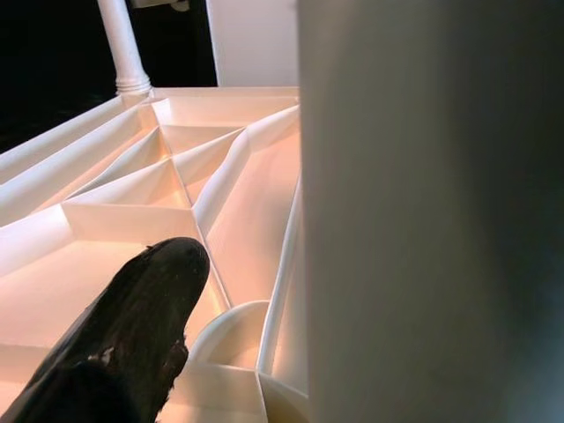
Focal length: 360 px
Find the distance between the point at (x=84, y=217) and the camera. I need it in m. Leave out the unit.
0.271
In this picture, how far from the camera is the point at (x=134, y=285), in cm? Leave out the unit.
7.0
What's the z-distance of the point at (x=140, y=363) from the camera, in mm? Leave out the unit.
64
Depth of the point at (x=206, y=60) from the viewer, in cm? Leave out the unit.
67.8
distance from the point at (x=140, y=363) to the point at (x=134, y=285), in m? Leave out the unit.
0.014
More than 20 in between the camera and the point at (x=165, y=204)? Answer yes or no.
no
